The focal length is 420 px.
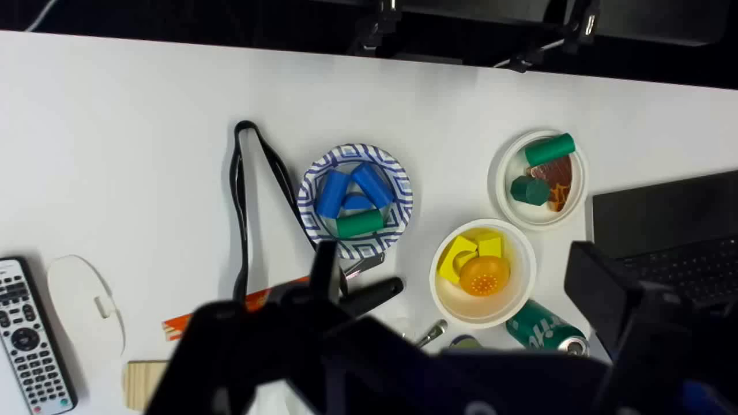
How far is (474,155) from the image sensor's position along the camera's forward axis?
1.987 ft

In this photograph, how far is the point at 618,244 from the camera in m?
0.669

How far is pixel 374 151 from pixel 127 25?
1.020m

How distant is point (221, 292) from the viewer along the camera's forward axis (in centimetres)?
56.8

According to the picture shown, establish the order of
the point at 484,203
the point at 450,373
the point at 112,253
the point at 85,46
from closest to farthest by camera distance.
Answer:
the point at 450,373 → the point at 85,46 → the point at 112,253 → the point at 484,203

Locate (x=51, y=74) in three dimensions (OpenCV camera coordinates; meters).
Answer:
(-0.373, -0.156, 0.494)

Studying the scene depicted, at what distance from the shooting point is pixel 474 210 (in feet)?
2.031

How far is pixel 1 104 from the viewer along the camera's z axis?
48.9 centimetres

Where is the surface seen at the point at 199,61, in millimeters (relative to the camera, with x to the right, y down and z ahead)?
(-212, -181, 521)

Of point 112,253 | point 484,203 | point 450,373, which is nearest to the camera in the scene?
point 450,373

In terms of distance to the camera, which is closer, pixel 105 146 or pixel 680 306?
pixel 680 306

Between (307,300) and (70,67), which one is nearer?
(307,300)

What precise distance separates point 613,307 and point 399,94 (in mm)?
482

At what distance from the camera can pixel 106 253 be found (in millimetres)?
534

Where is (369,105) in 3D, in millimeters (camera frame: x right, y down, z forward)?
(-3, -139, 567)

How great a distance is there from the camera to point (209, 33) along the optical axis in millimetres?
1213

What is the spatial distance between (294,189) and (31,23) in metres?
1.067

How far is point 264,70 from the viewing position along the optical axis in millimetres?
536

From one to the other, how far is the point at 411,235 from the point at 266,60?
0.304 metres

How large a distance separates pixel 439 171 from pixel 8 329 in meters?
0.567

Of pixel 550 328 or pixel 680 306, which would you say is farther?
pixel 550 328

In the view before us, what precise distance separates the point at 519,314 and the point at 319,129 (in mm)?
395

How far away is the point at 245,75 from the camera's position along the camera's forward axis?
0.533m
